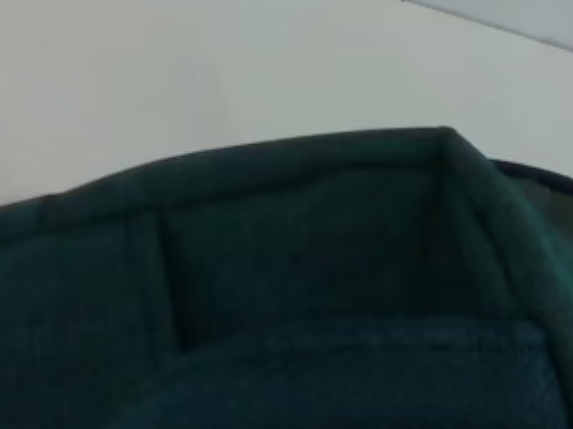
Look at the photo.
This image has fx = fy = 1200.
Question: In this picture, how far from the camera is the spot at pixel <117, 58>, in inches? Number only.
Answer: 18.9

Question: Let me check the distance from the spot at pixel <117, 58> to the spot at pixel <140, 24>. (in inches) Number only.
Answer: 1.0

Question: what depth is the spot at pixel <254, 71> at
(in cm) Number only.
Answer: 54.5

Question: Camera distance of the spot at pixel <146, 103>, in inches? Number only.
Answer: 19.0

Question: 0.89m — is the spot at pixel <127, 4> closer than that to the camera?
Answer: Yes.

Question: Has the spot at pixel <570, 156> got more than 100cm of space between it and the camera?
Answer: No.

